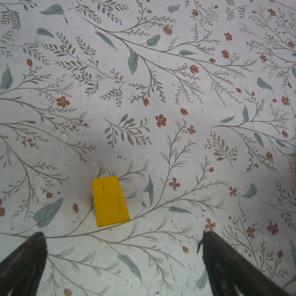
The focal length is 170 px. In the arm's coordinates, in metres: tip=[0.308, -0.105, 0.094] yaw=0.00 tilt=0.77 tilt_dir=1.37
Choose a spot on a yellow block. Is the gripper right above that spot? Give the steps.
Yellow block: pixel (110, 201)
Where the gripper would land: (113, 227)
Offset right in the image ~ -0.001 m
Offset up in the image ~ 0.020 m
Image right, in the arm's axes = (cos(yaw), sin(yaw)) = (cos(0.00), sin(0.00)) = (1.000, 0.000)
Image up, in the arm's axes = (-sin(yaw), cos(yaw)) = (0.000, 1.000)
Move = offset right * image right + offset up * image up = -0.001 * (1.000, 0.000) + 0.020 * (0.000, 1.000) = (-0.001, 0.020) m
New position = tip + move = (0.308, -0.105) + (-0.001, 0.020) = (0.307, -0.085) m
Length of the move = sqrt((-0.001)**2 + 0.020**2) = 0.02002 m
Lined up (within 0.02 m)? 0.02002 >= 0.02, so no
